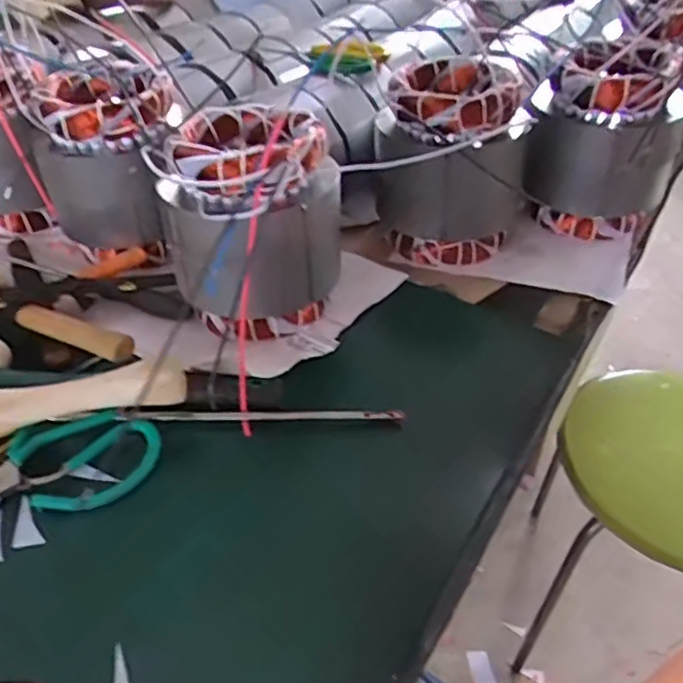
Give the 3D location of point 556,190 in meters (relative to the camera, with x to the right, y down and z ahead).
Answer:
(0.281, -0.197, 0.840)

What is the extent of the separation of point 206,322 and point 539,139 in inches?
18.54

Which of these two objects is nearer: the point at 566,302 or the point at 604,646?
the point at 566,302

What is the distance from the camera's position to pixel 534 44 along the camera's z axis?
76.7 centimetres

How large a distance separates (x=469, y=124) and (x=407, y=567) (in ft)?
1.367

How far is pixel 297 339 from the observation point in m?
0.614

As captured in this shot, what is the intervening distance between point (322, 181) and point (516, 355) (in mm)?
270

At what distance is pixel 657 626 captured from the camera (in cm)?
111.7

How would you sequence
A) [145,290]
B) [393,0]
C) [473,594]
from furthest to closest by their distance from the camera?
[473,594] > [393,0] > [145,290]

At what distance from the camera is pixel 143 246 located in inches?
27.44

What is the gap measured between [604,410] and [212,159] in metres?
0.764

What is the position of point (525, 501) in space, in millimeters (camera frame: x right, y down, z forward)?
(392, 340, 1367)

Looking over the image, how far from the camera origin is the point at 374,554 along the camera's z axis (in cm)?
50.8

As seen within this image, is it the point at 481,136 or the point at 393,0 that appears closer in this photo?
the point at 481,136

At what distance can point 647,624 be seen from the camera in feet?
3.686

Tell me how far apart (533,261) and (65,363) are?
0.506 metres

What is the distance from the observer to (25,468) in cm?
49.1

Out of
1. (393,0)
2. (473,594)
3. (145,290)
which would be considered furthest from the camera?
(473,594)

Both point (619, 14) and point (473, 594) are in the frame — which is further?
point (473, 594)

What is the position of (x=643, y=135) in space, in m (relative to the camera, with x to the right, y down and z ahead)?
(0.318, -0.216, 0.676)

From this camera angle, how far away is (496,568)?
1.374 metres

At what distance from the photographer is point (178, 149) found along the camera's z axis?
0.521 meters

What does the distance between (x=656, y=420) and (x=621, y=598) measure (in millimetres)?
346
